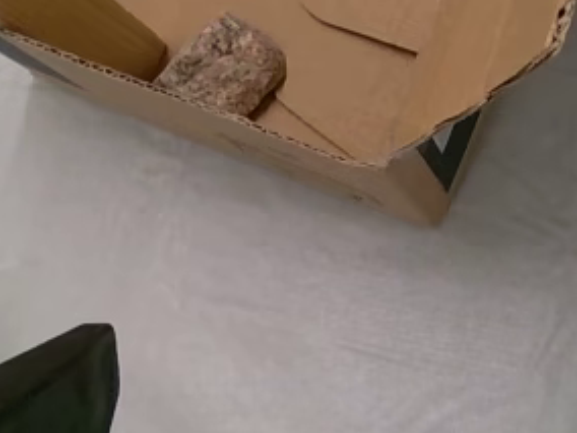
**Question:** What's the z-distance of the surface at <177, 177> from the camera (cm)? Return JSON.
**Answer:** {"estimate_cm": 38.5}

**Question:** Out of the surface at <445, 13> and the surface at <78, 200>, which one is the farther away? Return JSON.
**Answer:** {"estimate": "surface at <78, 200>"}

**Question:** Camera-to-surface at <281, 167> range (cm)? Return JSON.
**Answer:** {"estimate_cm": 34.5}

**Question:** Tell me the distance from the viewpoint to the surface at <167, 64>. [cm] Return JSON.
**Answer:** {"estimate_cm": 38.0}

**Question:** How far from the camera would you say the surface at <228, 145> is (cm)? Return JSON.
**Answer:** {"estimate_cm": 34.4}

